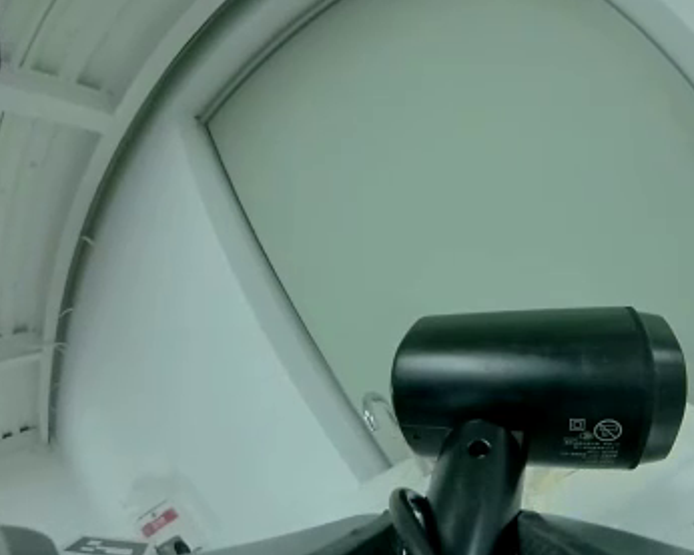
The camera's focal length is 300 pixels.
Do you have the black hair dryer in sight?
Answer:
yes
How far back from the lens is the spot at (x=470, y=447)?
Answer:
91 mm
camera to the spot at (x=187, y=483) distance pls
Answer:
1258 mm
